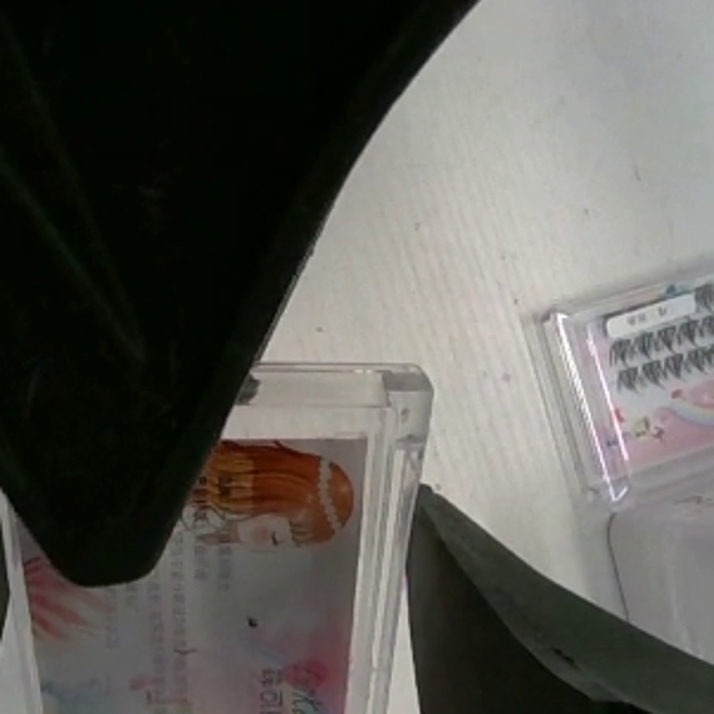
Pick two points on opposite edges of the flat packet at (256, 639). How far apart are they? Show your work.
Physical size ~ 5.9 cm
Edges: (20, 639), (394, 639)
Size in pixels = 394 - 20 = 374 px
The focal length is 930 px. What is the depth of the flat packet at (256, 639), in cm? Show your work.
Depth = focal length * physical size / size in pixels = 930 * 5.9 / 374 = 14.7 cm
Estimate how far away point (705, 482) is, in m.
0.29
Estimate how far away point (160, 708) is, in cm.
15.1
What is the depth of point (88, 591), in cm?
14.0
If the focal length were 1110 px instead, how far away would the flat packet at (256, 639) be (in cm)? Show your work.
Depth = focal length * physical size / size in pixels = 1110 * 5.9 / 374 = 17.5 cm
